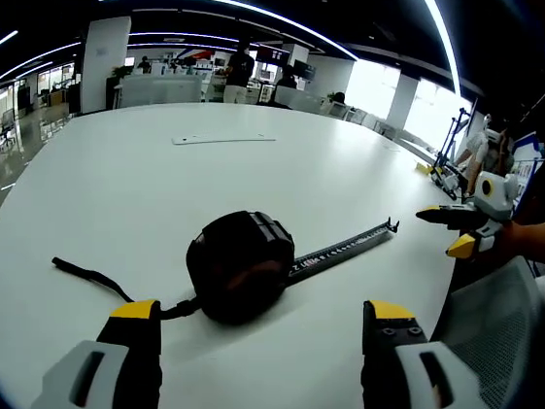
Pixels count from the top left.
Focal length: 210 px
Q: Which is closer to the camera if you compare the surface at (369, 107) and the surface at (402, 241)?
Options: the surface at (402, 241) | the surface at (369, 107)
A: the surface at (402, 241)
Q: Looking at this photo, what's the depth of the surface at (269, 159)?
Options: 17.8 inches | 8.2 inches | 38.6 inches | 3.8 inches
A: 17.8 inches
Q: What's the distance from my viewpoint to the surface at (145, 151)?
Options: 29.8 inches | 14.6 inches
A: 14.6 inches
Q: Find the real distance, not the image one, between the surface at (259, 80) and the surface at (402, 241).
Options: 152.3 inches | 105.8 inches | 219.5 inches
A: 152.3 inches
